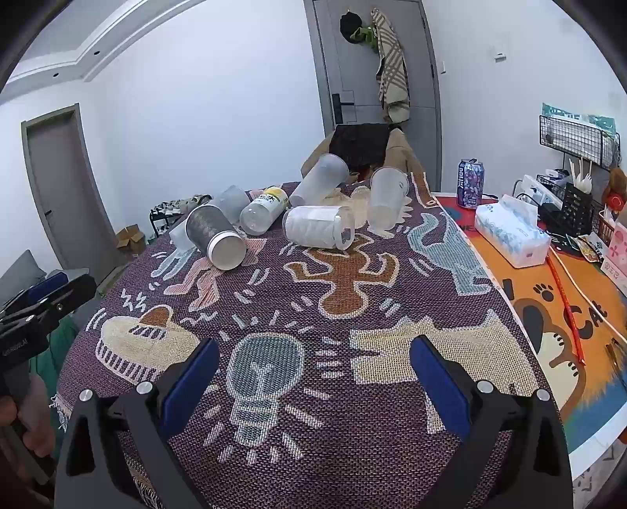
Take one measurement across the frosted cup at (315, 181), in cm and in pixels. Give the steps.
Actual size ≈ 7.0 cm
Edge pixels: (306, 174), (330, 192)
Apparent size = √((330 − 306)² + (192 − 174)²) = 30 px
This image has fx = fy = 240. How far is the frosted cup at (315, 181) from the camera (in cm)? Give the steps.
Distance from the camera = focal length × actual size / apparent size = 240 × 7.0 / 30 = 56.0 cm
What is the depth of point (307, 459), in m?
0.141
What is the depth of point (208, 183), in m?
1.833
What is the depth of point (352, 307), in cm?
27.1
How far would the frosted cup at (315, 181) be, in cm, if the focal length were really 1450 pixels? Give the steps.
Distance from the camera = focal length × actual size / apparent size = 1450 × 7.0 / 30 = 338.3 cm
